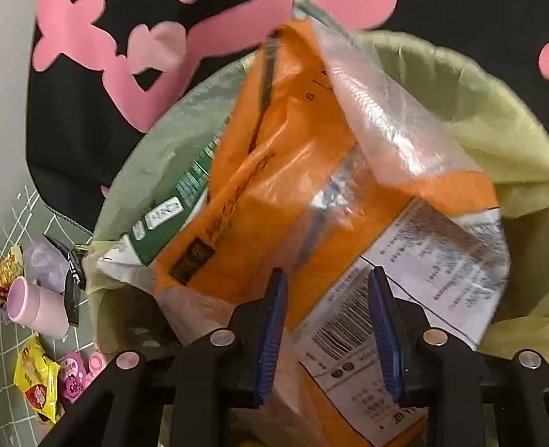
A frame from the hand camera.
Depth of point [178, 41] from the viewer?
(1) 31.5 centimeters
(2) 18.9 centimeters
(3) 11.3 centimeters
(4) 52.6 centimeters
2
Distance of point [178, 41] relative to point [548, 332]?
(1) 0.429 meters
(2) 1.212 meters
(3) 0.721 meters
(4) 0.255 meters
4
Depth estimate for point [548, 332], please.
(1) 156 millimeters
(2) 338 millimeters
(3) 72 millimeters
3
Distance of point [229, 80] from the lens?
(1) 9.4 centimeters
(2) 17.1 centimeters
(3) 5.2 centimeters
2
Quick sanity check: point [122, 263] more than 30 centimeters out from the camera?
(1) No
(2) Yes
1
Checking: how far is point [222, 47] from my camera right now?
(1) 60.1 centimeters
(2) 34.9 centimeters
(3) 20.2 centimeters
3
